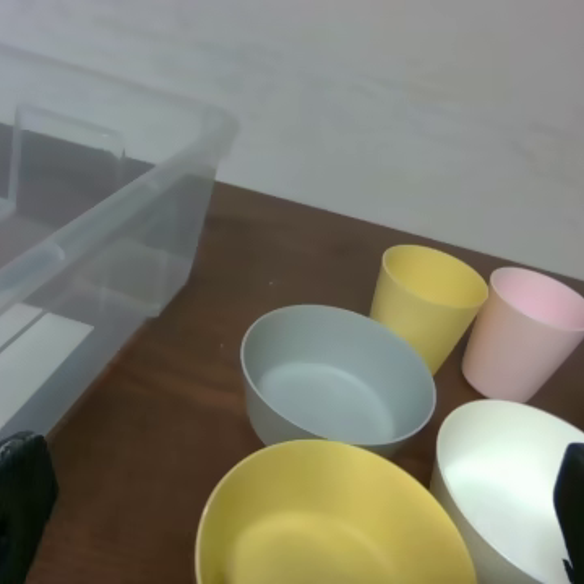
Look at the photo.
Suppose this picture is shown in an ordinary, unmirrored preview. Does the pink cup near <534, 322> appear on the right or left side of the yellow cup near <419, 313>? right
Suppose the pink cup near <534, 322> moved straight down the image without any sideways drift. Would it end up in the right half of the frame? yes
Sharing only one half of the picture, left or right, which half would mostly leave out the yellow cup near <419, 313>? left
